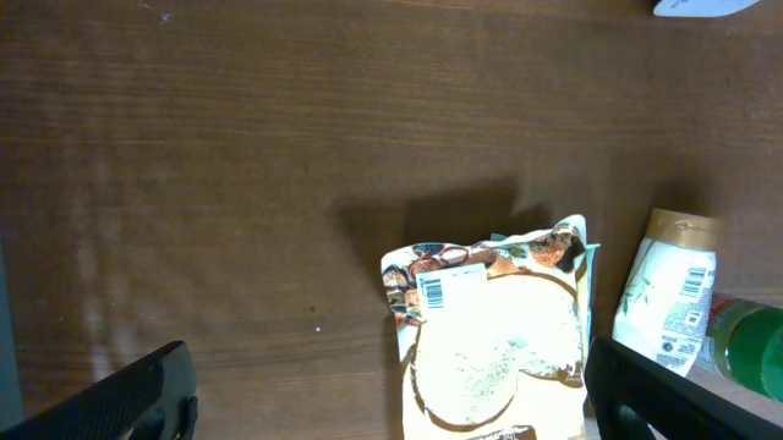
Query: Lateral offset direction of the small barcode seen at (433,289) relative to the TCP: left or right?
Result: right
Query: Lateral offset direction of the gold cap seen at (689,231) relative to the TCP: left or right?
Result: right
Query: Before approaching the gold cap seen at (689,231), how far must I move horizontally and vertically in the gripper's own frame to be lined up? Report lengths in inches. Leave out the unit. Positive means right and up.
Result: [9.0, -2.7]
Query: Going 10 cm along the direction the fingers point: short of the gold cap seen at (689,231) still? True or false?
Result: true
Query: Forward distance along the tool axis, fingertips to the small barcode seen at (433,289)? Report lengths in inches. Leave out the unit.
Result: 6.3
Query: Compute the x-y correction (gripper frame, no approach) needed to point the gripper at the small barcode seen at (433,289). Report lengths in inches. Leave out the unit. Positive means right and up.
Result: [1.1, -3.7]
